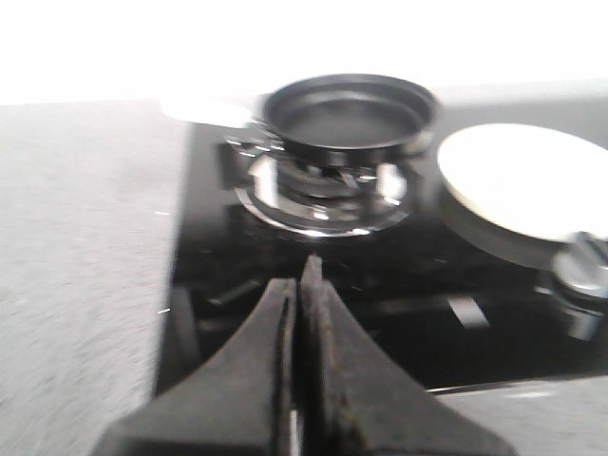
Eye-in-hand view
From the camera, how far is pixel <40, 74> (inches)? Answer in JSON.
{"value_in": 25.4}
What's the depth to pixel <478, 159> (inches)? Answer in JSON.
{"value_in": 19.5}
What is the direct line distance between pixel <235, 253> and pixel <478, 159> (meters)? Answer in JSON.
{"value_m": 0.278}
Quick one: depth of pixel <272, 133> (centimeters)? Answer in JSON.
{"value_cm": 39.5}
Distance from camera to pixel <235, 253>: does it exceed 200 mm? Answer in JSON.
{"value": true}
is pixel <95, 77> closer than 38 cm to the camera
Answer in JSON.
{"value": false}
